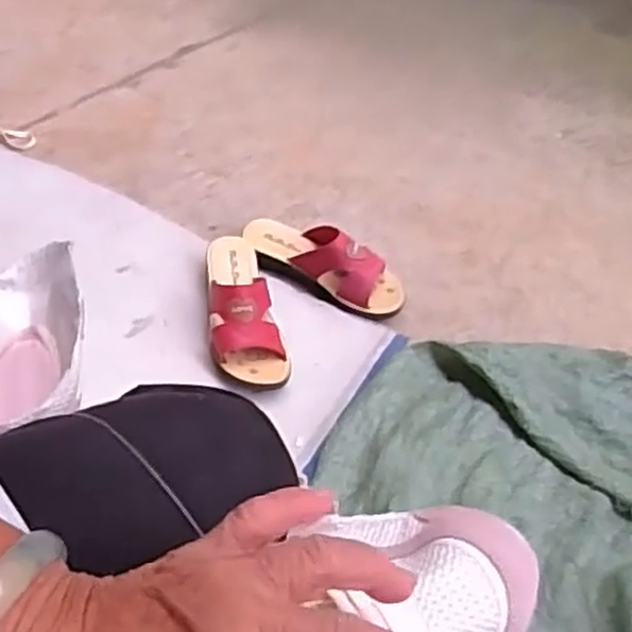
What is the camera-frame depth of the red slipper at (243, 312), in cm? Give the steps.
Edge pixels: (216, 238), (260, 388)
Actual span across the view: about 19.4 cm
Apparent span = sqrt((260 - 216)^2 + (388 - 238)^2) = 156 px
Focal length: about 780 px
Depth = focal length * actual span / apparent span = 780 * 19.4 / 156 = 97.0 cm
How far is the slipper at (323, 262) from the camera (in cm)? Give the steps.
Edge pixels: (252, 220), (402, 308)
Actual span across the view: about 23.0 cm
Apparent span = sqrt((402 - 252)^2 + (308 - 220)^2) = 174 px
Depth = focal length * actual span / apparent span = 780 * 23.0 / 174 = 103.1 cm
